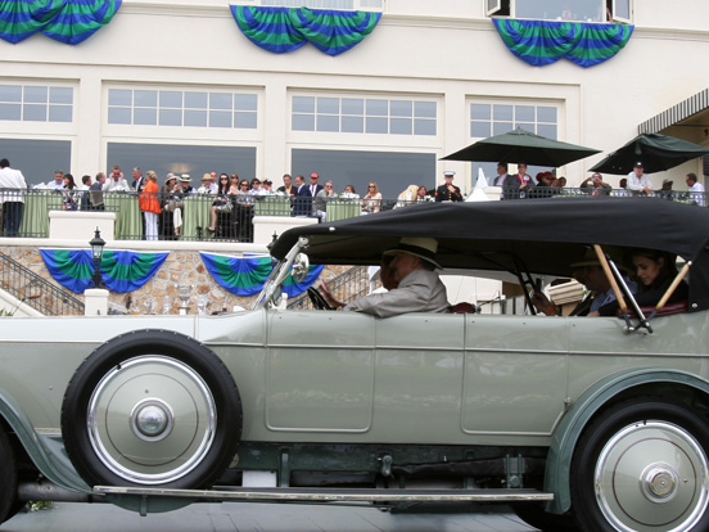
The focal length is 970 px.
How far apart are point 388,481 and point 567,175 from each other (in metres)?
20.6

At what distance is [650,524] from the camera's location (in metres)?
5.40

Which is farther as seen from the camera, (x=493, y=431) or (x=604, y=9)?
(x=604, y=9)

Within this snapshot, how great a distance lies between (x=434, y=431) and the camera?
18.1 feet

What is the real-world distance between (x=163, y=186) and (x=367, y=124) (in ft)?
19.8

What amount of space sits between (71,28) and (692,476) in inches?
859

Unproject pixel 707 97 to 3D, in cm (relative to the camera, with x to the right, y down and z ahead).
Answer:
(882, -423, 2459)

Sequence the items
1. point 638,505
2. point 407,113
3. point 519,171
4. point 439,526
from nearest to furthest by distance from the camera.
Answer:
point 638,505
point 439,526
point 519,171
point 407,113

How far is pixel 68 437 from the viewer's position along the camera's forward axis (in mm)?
5047

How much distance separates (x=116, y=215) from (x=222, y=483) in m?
15.6

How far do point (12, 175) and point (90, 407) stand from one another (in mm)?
17347

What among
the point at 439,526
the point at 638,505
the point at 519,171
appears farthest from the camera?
the point at 519,171

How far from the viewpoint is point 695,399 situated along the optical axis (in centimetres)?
572

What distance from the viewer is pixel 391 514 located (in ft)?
24.9

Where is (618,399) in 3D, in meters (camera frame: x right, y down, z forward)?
(1.51, 0.76, 5.56)

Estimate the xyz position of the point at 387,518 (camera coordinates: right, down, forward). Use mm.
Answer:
(251, 1948, 7429)

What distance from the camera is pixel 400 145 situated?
25.4m

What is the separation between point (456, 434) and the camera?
5.55 m

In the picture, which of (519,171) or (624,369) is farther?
(519,171)

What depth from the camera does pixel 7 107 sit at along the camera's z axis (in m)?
24.1

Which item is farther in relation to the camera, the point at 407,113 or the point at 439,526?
the point at 407,113

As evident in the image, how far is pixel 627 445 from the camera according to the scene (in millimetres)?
5448

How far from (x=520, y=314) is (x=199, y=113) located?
19763 mm
